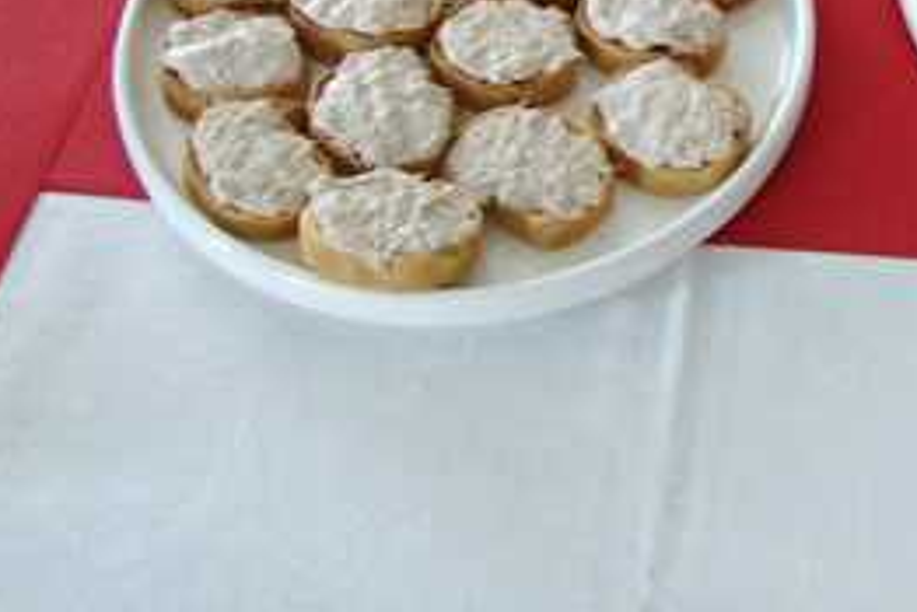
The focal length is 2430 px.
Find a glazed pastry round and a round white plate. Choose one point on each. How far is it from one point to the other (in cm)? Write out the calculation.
Glazed pastry round: pixel (390, 232), depth ≈ 96.0 cm
Round white plate: pixel (505, 260), depth ≈ 98.9 cm
Gap across the image ≈ 4.5 cm
Depth gap = 98.9 − 96.0 = 2.9 cm
Straight-line distance = √(gap across the image² + depth gap²) = √(4.5² + 2.9²) = 5.4 cm
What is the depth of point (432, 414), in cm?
95.6
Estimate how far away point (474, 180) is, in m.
0.991
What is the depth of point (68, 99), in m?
1.047
